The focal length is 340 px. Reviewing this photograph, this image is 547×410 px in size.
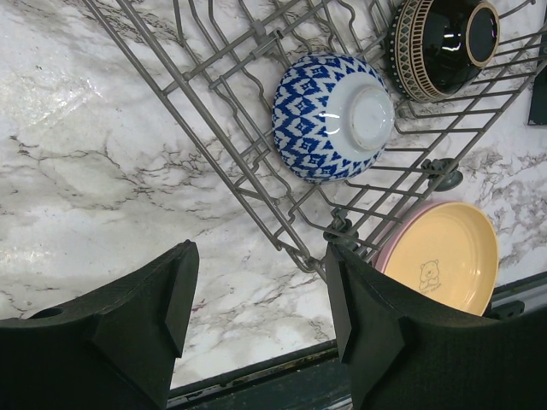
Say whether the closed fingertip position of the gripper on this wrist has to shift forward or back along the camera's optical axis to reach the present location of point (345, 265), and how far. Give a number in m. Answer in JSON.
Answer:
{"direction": "back", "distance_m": 0.036}

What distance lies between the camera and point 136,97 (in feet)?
0.792

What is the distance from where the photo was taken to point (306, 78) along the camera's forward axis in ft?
0.841

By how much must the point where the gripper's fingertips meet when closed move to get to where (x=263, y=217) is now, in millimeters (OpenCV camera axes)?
(-5, -11, 161)

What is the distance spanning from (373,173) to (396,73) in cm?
10.3

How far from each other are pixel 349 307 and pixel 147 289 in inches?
2.43

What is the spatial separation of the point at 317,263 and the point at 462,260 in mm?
310

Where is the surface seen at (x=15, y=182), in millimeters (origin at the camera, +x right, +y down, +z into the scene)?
(-171, -18, 217)

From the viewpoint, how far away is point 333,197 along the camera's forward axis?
0.346m

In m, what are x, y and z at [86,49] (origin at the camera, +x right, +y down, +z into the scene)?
(-0.127, -0.107, 0.222)

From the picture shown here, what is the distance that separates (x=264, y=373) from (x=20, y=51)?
0.339 metres

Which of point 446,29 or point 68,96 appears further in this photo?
point 446,29

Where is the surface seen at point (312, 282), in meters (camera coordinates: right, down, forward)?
(0.038, 0.077, 0.353)

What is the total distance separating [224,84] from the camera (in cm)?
25.8

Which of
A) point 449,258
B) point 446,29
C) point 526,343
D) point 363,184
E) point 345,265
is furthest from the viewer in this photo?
point 449,258

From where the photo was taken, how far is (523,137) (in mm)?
492

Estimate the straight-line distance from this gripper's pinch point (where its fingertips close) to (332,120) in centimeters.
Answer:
14.1

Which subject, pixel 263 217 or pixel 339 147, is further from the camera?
pixel 263 217

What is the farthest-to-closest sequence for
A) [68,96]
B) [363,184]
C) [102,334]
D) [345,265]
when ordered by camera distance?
1. [363,184]
2. [68,96]
3. [345,265]
4. [102,334]

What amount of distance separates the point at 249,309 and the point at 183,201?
126 mm

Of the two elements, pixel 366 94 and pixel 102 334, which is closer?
pixel 102 334

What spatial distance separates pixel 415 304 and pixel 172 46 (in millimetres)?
246

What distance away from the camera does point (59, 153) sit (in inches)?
8.89

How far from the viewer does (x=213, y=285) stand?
299mm

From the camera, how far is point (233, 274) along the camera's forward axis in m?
0.307

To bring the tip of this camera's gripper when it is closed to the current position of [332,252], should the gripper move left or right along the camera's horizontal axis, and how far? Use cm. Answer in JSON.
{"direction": "right", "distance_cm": 3.0}

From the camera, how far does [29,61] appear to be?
8.24 inches
